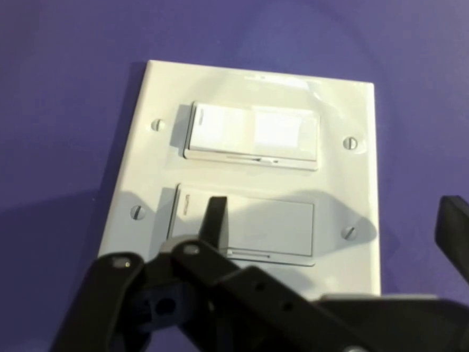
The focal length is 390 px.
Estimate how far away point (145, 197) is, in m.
0.182
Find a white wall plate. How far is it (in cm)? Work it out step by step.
Location: (300, 163)
Edge pixels: (121, 167), (377, 194)
Apparent size = √((377 − 121)² + (194 − 167)²) = 257 px
True size ≈ 12.3 cm
Depth = focal length × true size ÷ apparent size = 390 × 12.3 ÷ 257 = 18.7 cm
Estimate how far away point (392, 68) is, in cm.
22.3
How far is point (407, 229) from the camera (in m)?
0.185
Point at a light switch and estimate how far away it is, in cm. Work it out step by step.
Location: (260, 135)
Edge pixels: (189, 129), (317, 140)
Apparent size = √((317 − 189)² + (140 − 129)²) = 128 px
True size ≈ 6.4 cm
Depth = focal length × true size ÷ apparent size = 390 × 6.4 ÷ 128 = 19.5 cm
